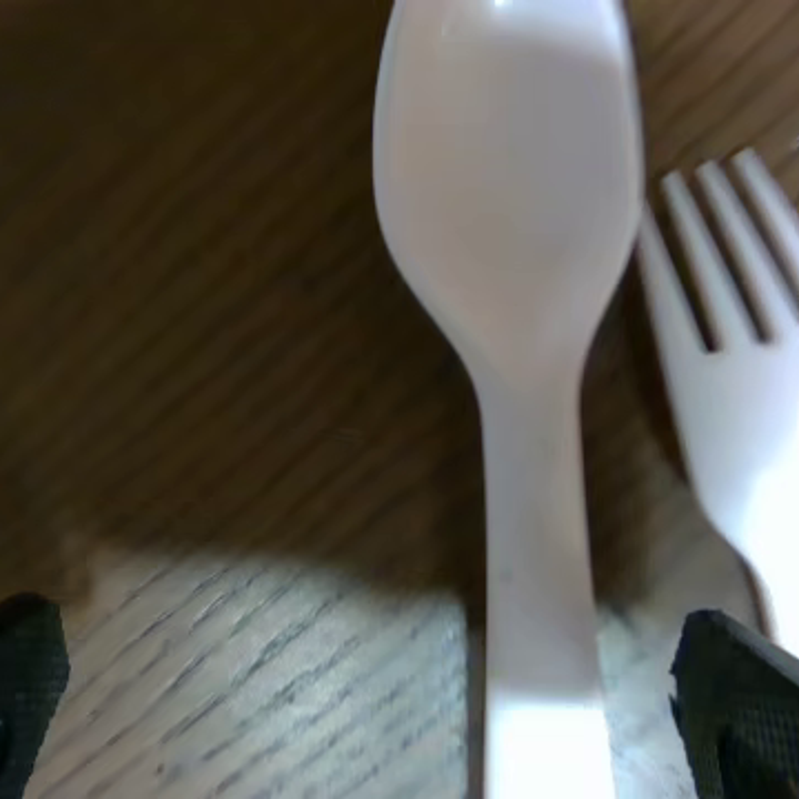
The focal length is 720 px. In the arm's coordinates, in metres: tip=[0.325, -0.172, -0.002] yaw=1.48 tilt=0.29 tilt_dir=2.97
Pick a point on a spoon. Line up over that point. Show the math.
Spoon: at (507, 92)
Where the gripper would land: (361, 628)
Gap right in the picture: about 0.018 m
Gap up in the picture: about 0.072 m
Picture right, in the arm's axes = (cos(yaw), sin(yaw)) = (cos(1.48), sin(1.48)) = (0.091, 0.996)
Picture up, in the arm's axes = (-sin(yaw), cos(yaw)) = (-0.996, 0.091)
Move = gap right * picture right + gap up * picture up = 0.018 * (0.091, 0.996) + 0.072 * (-0.996, 0.091) = (-0.070, 0.024) m
New position = tip + move = (0.325, -0.172) + (-0.070, 0.024) = (0.255, -0.148) m
Distance to move = sqrt((-0.070)^2 + 0.024^2) = 0.074 m
Already lined up (within 0.02 m)? 0.074 >= 0.02, so no
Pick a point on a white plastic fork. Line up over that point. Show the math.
White plastic fork: at (782, 407)
Where the gripper would land: (361, 628)
Gap right in the picture: about 0.055 m
Gap up in the picture: about 0.033 m
Picture right, in the arm's axes = (cos(yaw), sin(yaw)) = (cos(1.48), sin(1.48)) = (0.091, 0.996)
Picture up, in the arm's axes = (-sin(yaw), cos(yaw)) = (-0.996, 0.091)
Move = gap right * picture right + gap up * picture up = 0.055 * (0.091, 0.996) + 0.033 * (-0.996, 0.091) = (-0.028, 0.058) m
New position = tip + move = (0.325, -0.172) + (-0.028, 0.058) = (0.297, -0.114) m
Distance to move = sqrt((-0.028)^2 + 0.058^2) = 0.064 m
Already lined up (within 0.02 m)? 0.064 >= 0.02, so no
